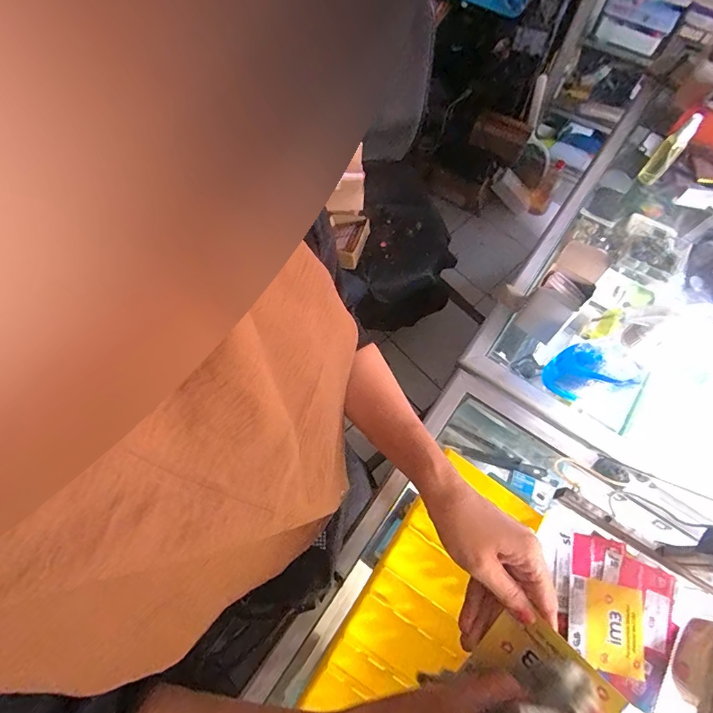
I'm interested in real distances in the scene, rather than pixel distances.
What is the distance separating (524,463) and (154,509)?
2.122ft

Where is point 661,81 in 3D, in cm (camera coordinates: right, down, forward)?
(64.8, -58.5, 88.8)

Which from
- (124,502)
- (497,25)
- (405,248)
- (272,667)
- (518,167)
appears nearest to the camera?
(124,502)

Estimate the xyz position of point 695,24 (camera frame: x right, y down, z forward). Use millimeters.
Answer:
(1031, -1010, 1272)

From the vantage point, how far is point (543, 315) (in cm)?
58.7

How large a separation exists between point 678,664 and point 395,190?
3.659ft

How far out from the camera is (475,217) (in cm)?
191.0

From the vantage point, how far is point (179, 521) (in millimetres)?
197

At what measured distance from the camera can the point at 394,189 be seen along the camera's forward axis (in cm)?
118.5

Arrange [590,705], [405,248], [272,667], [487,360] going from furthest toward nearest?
[405,248] > [487,360] > [272,667] > [590,705]

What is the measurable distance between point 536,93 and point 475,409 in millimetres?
1308

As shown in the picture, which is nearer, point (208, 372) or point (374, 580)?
point (208, 372)

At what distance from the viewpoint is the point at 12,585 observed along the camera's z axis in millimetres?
131

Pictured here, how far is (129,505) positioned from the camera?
174 millimetres

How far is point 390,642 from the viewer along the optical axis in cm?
46.2

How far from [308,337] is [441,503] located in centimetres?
17.8

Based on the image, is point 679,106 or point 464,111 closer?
point 679,106

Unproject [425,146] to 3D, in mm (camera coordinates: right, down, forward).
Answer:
(289, -883, 1756)

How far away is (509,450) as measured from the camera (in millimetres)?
710

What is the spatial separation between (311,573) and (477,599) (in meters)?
0.17

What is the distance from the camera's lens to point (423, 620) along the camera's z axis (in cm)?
46.8

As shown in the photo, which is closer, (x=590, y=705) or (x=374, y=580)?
(x=590, y=705)

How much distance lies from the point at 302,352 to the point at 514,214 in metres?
1.86
